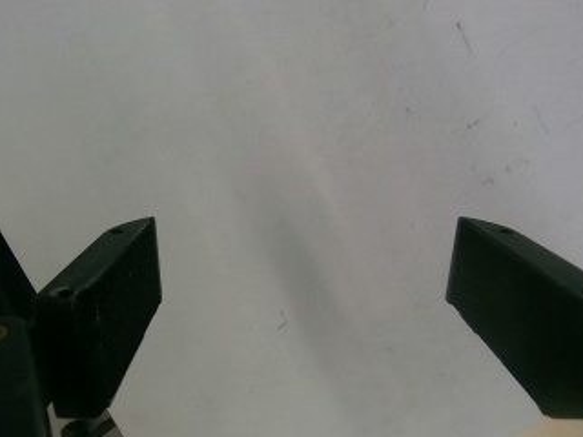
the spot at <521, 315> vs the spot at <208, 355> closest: The spot at <521, 315>.
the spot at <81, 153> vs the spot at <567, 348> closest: The spot at <567, 348>.
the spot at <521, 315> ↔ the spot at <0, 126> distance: 22 centimeters.
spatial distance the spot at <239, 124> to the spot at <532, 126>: 13 centimeters.
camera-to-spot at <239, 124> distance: 18 centimeters.
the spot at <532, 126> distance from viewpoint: 18 centimeters.
